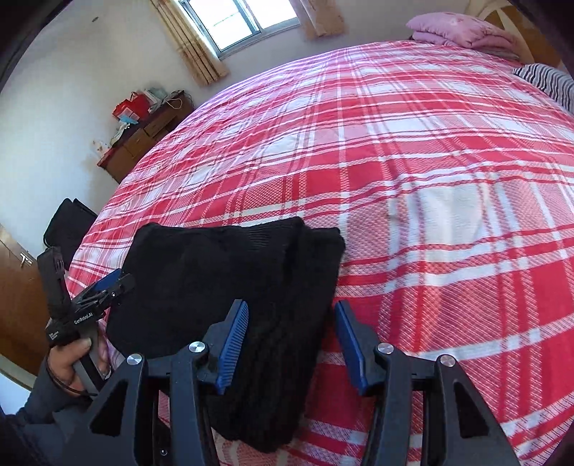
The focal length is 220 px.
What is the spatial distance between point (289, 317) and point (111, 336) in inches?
9.17

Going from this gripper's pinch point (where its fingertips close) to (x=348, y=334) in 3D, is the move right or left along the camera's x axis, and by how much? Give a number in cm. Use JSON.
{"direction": "right", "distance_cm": 2.5}

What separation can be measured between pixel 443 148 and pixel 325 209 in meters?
0.130

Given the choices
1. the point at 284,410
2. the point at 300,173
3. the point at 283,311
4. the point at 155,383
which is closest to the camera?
the point at 155,383

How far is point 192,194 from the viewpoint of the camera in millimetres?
310

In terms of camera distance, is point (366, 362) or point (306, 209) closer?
point (366, 362)

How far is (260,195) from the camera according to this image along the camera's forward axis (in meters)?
0.219

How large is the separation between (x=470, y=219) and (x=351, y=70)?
557 mm

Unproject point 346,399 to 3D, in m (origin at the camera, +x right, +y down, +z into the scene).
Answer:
(0.029, 0.077, 0.089)

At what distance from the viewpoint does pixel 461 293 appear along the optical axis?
0.083m

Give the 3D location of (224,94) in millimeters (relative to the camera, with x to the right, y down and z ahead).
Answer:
(-359, -849, 977)

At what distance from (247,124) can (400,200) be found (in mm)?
389

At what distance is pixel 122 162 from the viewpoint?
153.8 cm

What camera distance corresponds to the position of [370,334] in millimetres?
85

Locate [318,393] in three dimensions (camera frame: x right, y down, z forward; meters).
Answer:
(0.016, 0.079, 0.098)

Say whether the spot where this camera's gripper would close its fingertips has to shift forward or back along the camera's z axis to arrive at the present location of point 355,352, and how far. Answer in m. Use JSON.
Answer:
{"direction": "back", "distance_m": 0.053}

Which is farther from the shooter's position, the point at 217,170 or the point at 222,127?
the point at 222,127

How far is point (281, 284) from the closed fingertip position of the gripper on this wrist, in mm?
15

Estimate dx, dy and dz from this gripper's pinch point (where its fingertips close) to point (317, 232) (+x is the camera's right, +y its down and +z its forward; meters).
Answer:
(0.018, -0.046, 0.019)

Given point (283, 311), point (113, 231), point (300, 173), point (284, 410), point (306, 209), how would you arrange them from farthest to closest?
1. point (113, 231)
2. point (300, 173)
3. point (306, 209)
4. point (283, 311)
5. point (284, 410)

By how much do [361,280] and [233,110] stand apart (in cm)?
64.8

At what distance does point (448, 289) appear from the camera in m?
0.089

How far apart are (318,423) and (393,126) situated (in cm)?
28.5

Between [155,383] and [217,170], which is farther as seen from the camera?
[217,170]

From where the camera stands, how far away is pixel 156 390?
0.062 meters

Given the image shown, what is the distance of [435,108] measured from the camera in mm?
206

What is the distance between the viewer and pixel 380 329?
0.100 meters
